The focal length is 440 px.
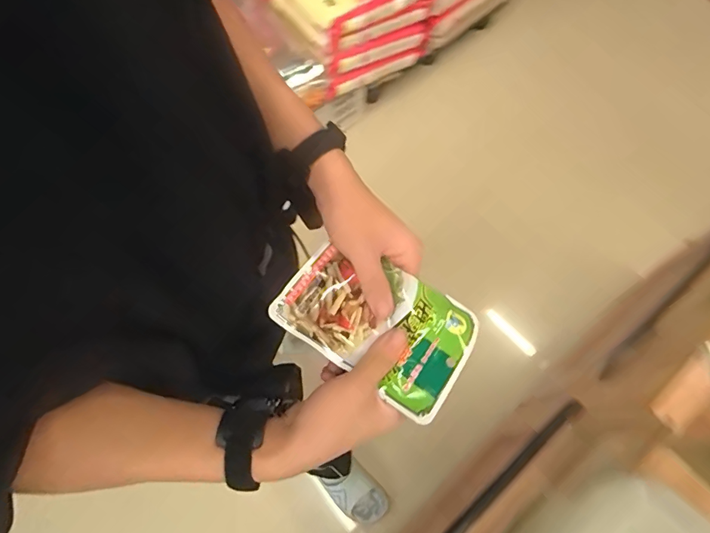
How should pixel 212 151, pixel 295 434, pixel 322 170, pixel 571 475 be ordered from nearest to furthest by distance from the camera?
pixel 295 434
pixel 322 170
pixel 212 151
pixel 571 475

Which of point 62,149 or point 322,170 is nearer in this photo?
point 322,170

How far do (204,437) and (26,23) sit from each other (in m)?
0.423

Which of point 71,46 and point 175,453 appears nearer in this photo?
point 175,453

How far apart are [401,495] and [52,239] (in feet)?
3.942

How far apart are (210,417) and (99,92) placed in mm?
355

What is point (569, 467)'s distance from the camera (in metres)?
0.688

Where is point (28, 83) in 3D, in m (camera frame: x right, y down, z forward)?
(-0.319, -0.179, 0.431)

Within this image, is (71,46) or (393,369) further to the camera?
(71,46)

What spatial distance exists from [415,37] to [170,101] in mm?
1331

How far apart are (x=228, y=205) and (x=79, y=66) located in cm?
19.9

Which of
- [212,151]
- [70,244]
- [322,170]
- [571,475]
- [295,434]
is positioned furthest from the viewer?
[571,475]

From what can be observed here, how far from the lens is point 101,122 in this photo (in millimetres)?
469

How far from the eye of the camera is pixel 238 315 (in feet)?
1.590

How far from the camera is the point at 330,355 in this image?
350mm

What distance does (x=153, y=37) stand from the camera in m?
0.462

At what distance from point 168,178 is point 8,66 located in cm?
17.0

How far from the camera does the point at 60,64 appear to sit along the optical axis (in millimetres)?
441

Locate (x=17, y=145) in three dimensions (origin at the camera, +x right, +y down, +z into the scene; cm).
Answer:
(-32.5, -11.7, 42.6)

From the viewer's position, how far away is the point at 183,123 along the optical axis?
0.499 m

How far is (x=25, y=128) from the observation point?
43.1cm

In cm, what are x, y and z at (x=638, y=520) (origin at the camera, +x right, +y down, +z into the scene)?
(29.6, 26.5, 46.1)

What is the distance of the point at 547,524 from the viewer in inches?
18.72
